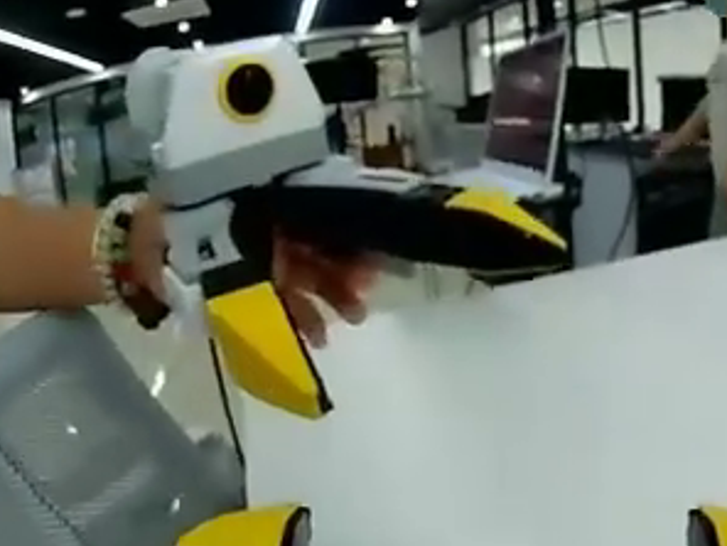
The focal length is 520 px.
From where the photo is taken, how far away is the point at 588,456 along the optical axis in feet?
1.112

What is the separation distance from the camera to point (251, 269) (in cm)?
19.9

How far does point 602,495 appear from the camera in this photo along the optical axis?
0.296 meters

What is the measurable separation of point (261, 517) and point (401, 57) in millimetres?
4948

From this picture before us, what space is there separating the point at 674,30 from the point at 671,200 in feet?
6.847

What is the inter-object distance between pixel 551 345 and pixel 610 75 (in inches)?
99.57

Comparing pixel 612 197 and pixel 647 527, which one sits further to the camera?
pixel 612 197

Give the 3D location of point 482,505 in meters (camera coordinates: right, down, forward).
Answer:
(0.072, 0.156, 0.316)

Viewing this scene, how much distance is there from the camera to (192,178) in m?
0.203

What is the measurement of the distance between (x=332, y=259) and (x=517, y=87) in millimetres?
712

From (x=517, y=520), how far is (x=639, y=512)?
0.080m

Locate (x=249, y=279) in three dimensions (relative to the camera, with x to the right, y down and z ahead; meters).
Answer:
(-0.044, 0.003, 0.196)

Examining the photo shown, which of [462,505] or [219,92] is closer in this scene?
[219,92]

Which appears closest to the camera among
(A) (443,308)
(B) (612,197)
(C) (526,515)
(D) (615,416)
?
(C) (526,515)

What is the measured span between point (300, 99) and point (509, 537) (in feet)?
0.891

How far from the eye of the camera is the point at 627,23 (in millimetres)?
3482

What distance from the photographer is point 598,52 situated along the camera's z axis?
385.0cm

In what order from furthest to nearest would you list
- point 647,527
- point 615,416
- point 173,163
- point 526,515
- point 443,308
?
point 443,308 → point 615,416 → point 526,515 → point 647,527 → point 173,163

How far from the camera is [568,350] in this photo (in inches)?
19.39

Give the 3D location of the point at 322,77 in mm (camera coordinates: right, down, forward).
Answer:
(-344, -1392, 3589)

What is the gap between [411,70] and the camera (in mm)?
4570

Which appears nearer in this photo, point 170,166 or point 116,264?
point 170,166

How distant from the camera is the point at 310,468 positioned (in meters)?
0.388
